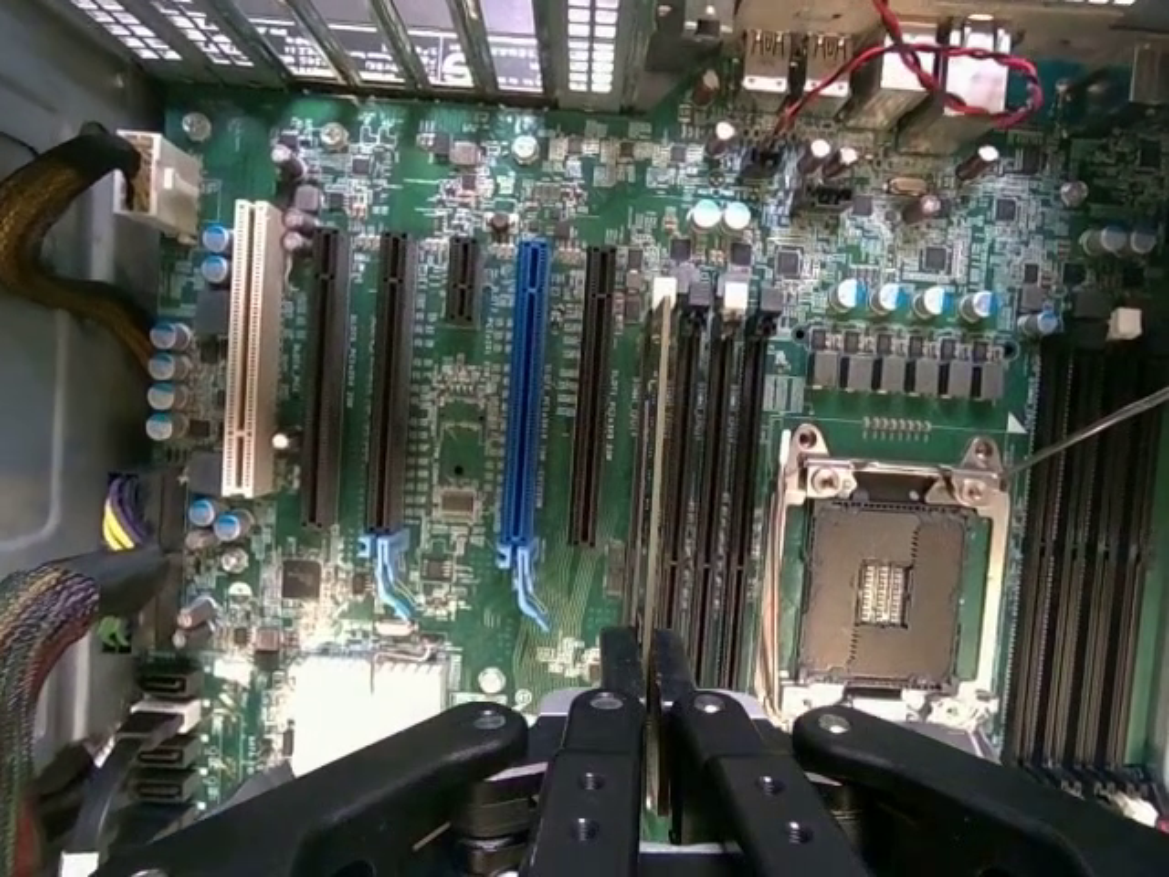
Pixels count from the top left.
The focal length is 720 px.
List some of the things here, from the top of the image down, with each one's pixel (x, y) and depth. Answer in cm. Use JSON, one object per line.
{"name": "blue cylindrical capacitor", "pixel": [216, 238], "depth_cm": 20.9}
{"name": "black RAM slot", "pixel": [464, 253], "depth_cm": 21.1}
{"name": "blue cylindrical capacitor", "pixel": [214, 269], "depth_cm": 20.9}
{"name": "white PCI slot", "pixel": [258, 278], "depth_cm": 20.4}
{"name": "green computer motherboard", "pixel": [722, 307], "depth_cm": 20.7}
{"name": "black expansion slot", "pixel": [691, 320], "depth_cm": 21.0}
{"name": "black RAM slot", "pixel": [393, 326], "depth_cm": 21.0}
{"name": "black expansion slot", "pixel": [760, 327], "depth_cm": 20.8}
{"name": "blue cylindrical capacitor", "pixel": [167, 335], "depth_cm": 20.9}
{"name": "blue cylindrical capacitor", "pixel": [161, 366], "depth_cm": 20.9}
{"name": "black expansion slot", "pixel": [324, 371], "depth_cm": 21.1}
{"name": "black RAM slot", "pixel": [592, 375], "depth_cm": 21.8}
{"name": "blue cylindrical capacitor", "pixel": [159, 426], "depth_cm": 21.0}
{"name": "blue cylindrical capacitor", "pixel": [203, 512], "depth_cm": 21.3}
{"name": "blue cylindrical capacitor", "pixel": [232, 525], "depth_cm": 21.3}
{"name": "blue expansion slot", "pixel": [517, 528], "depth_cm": 21.6}
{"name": "black expansion slot", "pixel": [1089, 532], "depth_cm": 22.6}
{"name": "black expansion slot", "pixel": [705, 602], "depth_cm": 22.4}

